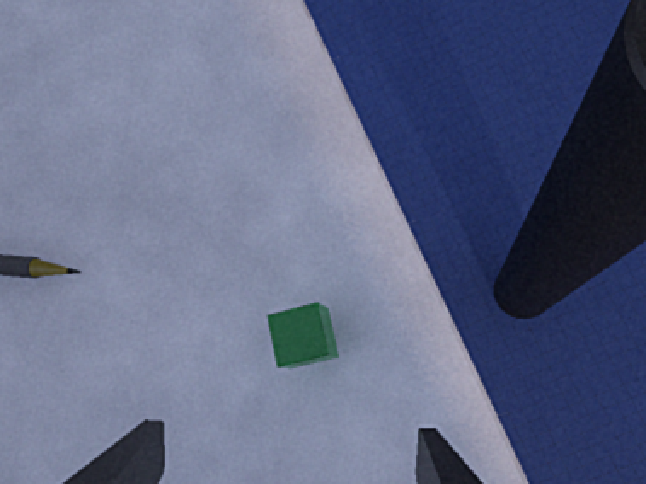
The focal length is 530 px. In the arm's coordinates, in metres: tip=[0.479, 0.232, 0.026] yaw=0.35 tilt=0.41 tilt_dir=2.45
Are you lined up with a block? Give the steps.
Block: pixel (302, 336)
Going straight down, the gripper lands at: (359, 417)
Offset right in the image ≈ -0.021 m
Offset up in the image ≈ 0.034 m
Image right, in the arm's axes = (cos(yaw), sin(yaw)) = (cos(0.35), sin(0.35)) = (0.939, 0.343)
Image up, in the arm's axes = (-sin(yaw), cos(yaw)) = (-0.343, 0.939)
Move = offset right × image right + offset up × image up = -0.021 × (0.939, 0.343) + 0.034 × (-0.343, 0.939) = (-0.031, 0.025) m
Goal = tip + move = (0.479, 0.232) + (-0.031, 0.025) = (0.448, 0.257) m
Length of the move = √((-0.031)² + 0.025²) = 0.040 m
Lined up (within 0.02 m)? 0.040 ≥ 0.02, so no
